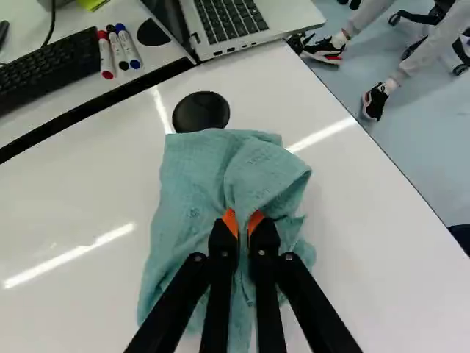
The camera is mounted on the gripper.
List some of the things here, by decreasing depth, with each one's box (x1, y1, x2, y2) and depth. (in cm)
- black sneaker: [303, 37, 346, 65], 122.9 cm
- black sneaker: [362, 82, 389, 121], 105.9 cm
- black keyboard: [195, 0, 269, 44], 30.3 cm
- silver laptop: [142, 0, 325, 61], 29.8 cm
- whiteboard marker: [106, 25, 129, 71], 29.7 cm
- whiteboard marker: [115, 23, 142, 69], 29.3 cm
- whiteboard marker: [98, 30, 115, 79], 29.0 cm

